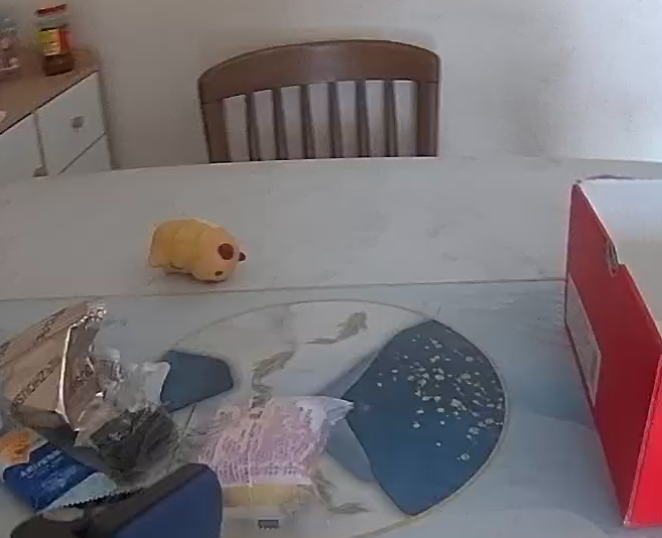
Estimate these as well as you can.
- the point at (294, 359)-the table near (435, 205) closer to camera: point at (294, 359)
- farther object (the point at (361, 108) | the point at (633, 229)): point at (361, 108)
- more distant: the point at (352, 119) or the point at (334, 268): point at (352, 119)
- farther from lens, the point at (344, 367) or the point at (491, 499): point at (344, 367)
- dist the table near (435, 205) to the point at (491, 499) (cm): 39.4
